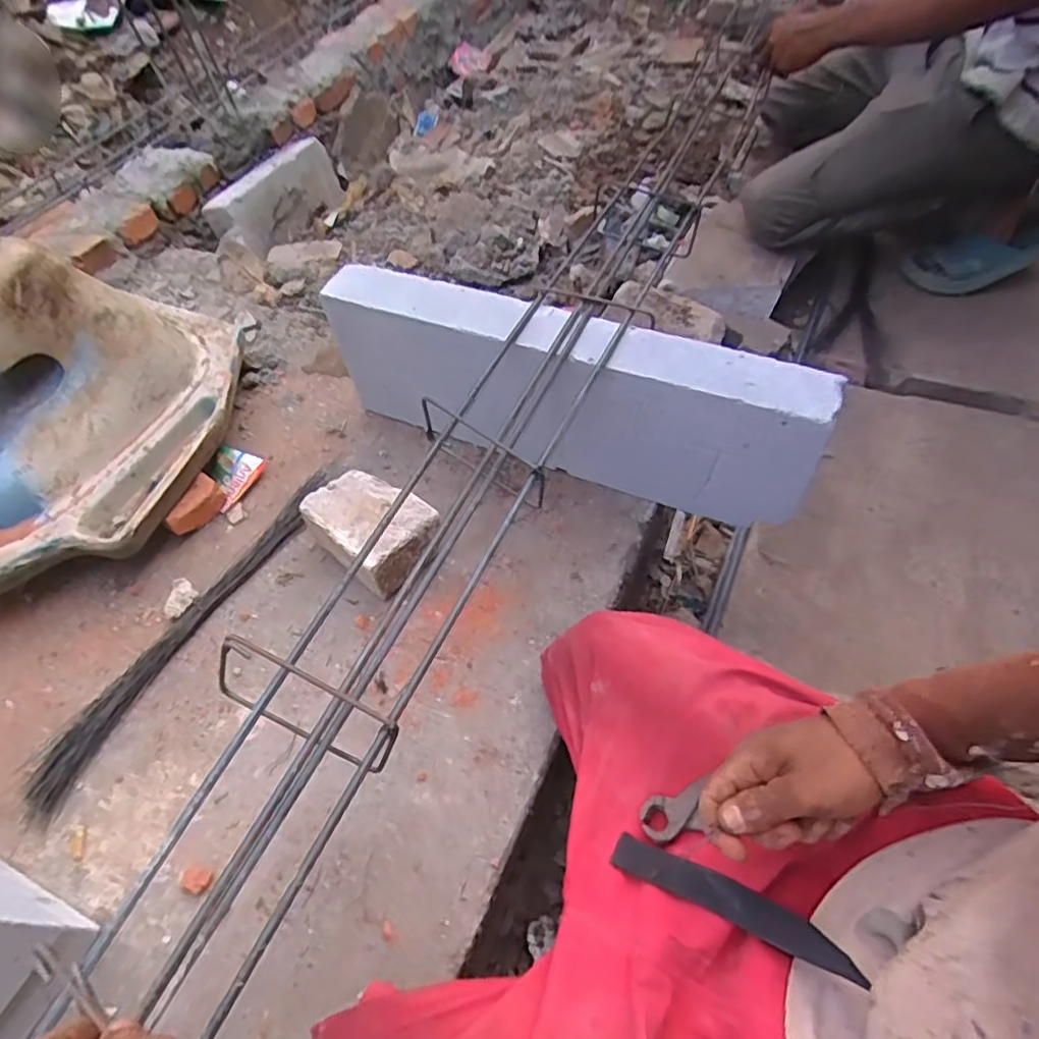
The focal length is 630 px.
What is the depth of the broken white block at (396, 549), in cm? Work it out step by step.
Endpoints: (306, 495), (409, 573)
Real size ≈ 15.2 cm
Size in the image = √((409 - 306)² + (573 - 495)²) = 129 px
Depth = focal length × real size / size in the image = 630 × 15.2 / 129 = 74.2 cm
